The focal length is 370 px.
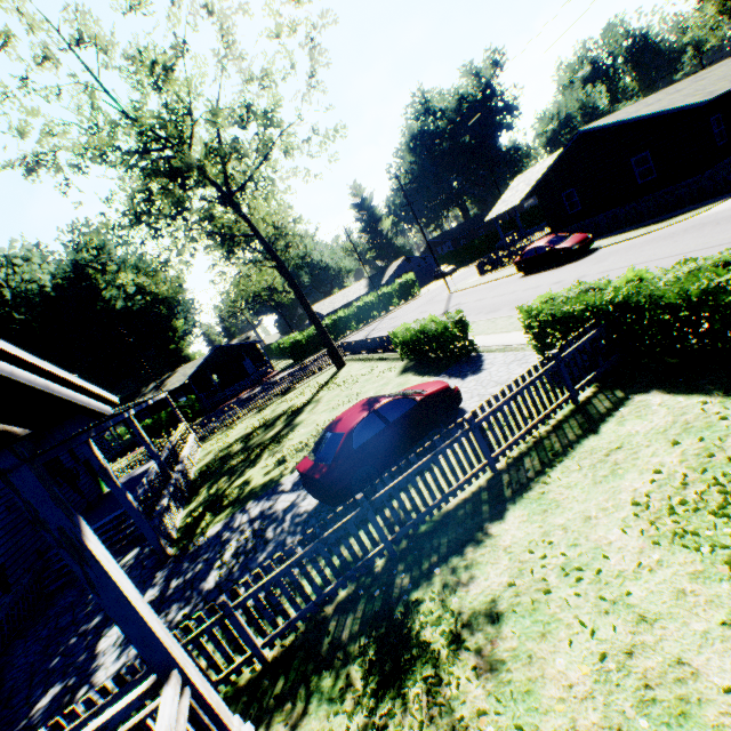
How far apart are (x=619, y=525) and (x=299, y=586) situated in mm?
4743

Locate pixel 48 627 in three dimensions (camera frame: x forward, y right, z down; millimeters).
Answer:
(10562, -9160, 7575)

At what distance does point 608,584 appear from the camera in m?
4.25

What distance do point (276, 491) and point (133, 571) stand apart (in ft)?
16.4

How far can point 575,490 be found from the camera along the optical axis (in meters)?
5.75

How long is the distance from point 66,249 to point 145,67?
187ft

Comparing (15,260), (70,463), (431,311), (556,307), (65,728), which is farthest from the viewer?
(15,260)

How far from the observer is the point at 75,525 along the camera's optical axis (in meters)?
3.06

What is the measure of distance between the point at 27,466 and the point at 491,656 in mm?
4980

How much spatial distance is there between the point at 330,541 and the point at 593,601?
12.1ft

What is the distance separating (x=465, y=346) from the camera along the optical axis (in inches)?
548

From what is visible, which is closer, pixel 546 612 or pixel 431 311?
pixel 546 612

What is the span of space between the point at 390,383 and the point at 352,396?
2.16m

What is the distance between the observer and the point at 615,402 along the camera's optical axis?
287 inches

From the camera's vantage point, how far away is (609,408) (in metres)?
7.21

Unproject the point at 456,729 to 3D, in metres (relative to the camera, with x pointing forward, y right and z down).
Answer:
(3.69, 0.92, 3.67)

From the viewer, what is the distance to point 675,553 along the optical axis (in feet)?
13.8

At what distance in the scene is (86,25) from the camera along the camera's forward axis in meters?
16.2

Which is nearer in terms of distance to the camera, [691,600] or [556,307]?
[691,600]

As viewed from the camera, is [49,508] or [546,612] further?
[546,612]

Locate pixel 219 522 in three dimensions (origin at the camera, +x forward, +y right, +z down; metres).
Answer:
(11.49, -4.58, 4.94)

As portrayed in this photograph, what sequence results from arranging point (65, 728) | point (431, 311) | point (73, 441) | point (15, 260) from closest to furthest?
point (65, 728) → point (73, 441) → point (431, 311) → point (15, 260)

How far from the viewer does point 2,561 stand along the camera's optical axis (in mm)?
12016
